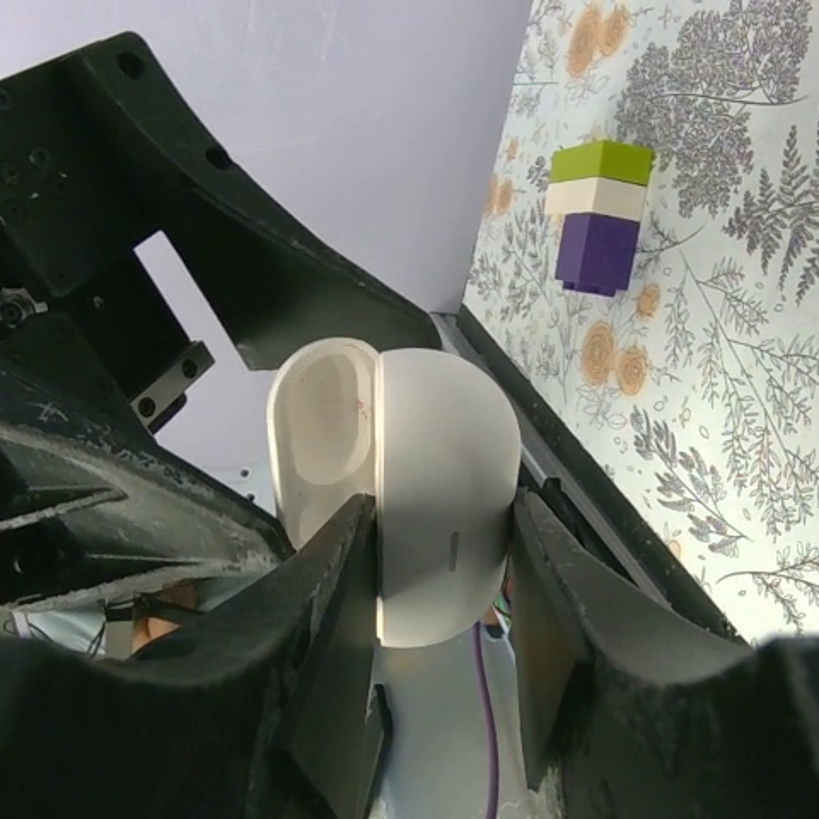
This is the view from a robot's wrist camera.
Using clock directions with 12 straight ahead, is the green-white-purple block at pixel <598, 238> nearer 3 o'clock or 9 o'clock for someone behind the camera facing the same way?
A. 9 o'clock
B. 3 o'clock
B
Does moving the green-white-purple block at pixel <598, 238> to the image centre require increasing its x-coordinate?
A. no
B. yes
A
